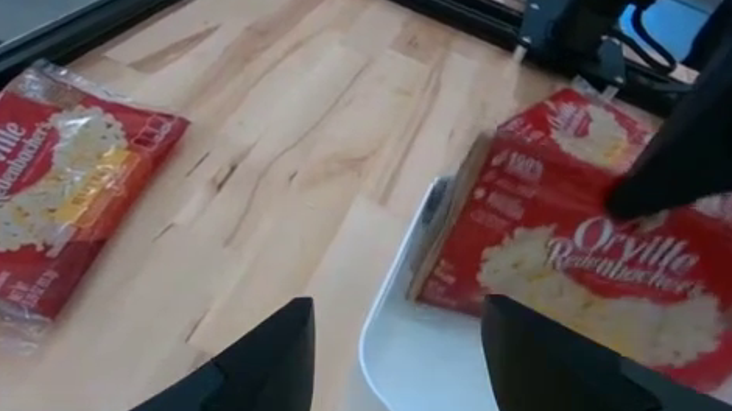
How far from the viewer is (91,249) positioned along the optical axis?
0.273 meters

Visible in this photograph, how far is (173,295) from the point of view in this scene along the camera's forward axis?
0.279 meters

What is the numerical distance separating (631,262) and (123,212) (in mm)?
281

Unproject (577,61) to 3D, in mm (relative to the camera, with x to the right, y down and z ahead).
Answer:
(237, -162, 580)

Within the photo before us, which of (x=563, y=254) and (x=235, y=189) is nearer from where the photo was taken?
(x=563, y=254)

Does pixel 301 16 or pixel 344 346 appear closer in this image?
pixel 344 346

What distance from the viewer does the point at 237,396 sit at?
0.204 feet

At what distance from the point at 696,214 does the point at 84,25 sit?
44.2cm

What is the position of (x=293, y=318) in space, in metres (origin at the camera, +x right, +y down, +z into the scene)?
(-0.013, 0.021, 0.092)

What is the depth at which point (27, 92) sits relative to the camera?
1.089 ft

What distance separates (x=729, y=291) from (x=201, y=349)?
0.858 feet

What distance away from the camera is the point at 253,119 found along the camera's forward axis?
417mm

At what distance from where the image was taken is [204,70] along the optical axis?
17.57 inches

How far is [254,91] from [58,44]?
15.3 cm

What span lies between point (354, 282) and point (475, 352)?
86 mm

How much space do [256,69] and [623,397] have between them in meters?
0.456

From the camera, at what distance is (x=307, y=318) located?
92 millimetres

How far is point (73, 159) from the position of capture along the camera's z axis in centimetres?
31.2

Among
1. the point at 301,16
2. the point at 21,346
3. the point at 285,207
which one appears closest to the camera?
the point at 21,346

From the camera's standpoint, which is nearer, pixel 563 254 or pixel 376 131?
pixel 563 254

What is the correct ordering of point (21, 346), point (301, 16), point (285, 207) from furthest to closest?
point (301, 16) → point (285, 207) → point (21, 346)

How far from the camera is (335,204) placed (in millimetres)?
370

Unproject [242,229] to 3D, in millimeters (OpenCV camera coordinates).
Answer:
(-81, 16, 329)
